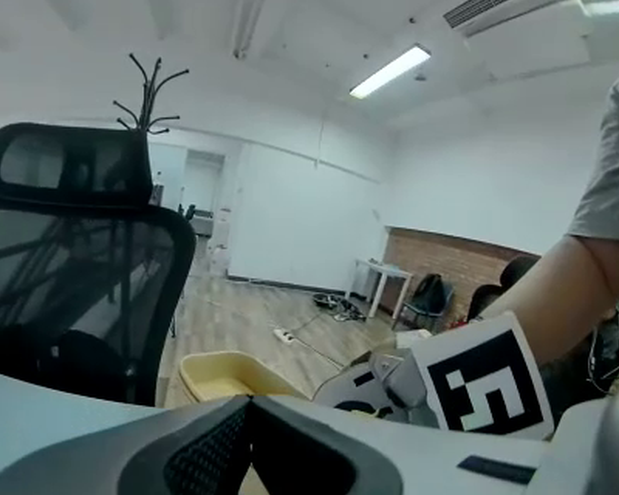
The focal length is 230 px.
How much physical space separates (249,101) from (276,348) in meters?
3.38

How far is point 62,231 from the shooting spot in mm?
269

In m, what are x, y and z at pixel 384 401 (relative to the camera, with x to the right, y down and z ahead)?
(0.056, 0.101, 0.141)

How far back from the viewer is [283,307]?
2.99 meters

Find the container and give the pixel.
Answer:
[222,376]

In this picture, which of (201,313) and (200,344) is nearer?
(200,344)

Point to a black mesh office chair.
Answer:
(65, 274)

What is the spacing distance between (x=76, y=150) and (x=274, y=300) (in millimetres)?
2956

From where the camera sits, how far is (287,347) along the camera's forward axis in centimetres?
204.6

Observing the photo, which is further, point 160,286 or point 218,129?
point 218,129

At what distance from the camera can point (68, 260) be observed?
0.27m

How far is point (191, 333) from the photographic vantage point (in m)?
1.77

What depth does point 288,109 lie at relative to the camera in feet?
11.29

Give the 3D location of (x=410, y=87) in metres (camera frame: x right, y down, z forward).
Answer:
(1.523, -2.268, 3.098)

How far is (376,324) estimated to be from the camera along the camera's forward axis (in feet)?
10.81

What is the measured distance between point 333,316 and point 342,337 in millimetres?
565

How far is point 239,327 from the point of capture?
2.14 m

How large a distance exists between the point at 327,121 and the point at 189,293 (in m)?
3.35

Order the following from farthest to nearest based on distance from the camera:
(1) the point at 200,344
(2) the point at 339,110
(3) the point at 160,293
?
(2) the point at 339,110, (1) the point at 200,344, (3) the point at 160,293
